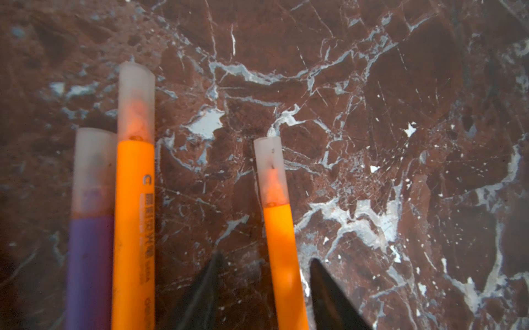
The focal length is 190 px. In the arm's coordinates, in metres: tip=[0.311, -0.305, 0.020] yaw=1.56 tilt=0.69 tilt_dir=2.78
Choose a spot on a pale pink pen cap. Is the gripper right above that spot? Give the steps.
Pale pink pen cap: at (274, 181)
Where the gripper would land: (256, 264)
Error right in the picture ≈ 0.006 m
Error up in the picture ≈ 0.042 m
Picture right, in the arm's axes = (cos(yaw), sin(yaw)) = (cos(1.56), sin(1.56)) = (0.011, 1.000)
Picture up, in the arm's axes = (-sin(yaw), cos(yaw)) = (-1.000, 0.011)
Move = error right × picture right + error up × picture up = 0.006 × (0.011, 1.000) + 0.042 × (-1.000, 0.011) = (-0.042, 0.006) m
Target = tip + move = (0.311, -0.305) + (-0.042, 0.006) = (0.269, -0.299) m
Distance to move = √((-0.042)² + 0.006²) = 0.042 m
Lined up (within 0.02 m)? 0.042 ≥ 0.02, so no
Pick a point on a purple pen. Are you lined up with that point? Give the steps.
Purple pen: at (89, 289)
Where the gripper would land: (256, 264)
Error right in the picture ≈ -0.072 m
Error up in the picture ≈ 0.000 m
Picture right, in the arm's axes = (cos(yaw), sin(yaw)) = (cos(1.56), sin(1.56)) = (0.011, 1.000)
Picture up, in the arm's axes = (-sin(yaw), cos(yaw)) = (-1.000, 0.011)
Move = error right × picture right + error up × picture up = -0.072 × (0.011, 1.000) + 0.000 × (-1.000, 0.011) = (-0.001, -0.072) m
Target = tip + move = (0.311, -0.305) + (-0.001, -0.072) = (0.310, -0.377) m
Distance to move = √((-0.001)² + (-0.072)²) = 0.072 m
Lined up (within 0.02 m)? 0.072 ≥ 0.02, so no
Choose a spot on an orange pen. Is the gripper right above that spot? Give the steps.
Orange pen: at (291, 310)
Where the gripper would land: (256, 264)
Error right in the picture ≈ 0.010 m
Error up in the picture ≈ -0.013 m
Picture right, in the arm's axes = (cos(yaw), sin(yaw)) = (cos(1.56), sin(1.56)) = (0.011, 1.000)
Picture up, in the arm's axes = (-sin(yaw), cos(yaw)) = (-1.000, 0.011)
Move = error right × picture right + error up × picture up = 0.010 × (0.011, 1.000) + (-0.013) × (-1.000, 0.011) = (0.013, 0.010) m
Target = tip + move = (0.311, -0.305) + (0.013, 0.010) = (0.324, -0.295) m
Distance to move = √(0.013² + 0.010²) = 0.016 m
Lined up (within 0.02 m)? 0.016 < 0.02, so yes
